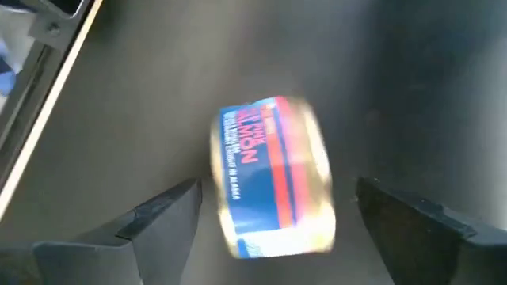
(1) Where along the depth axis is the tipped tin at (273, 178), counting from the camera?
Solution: 4 inches
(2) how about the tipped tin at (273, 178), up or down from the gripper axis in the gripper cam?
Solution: up
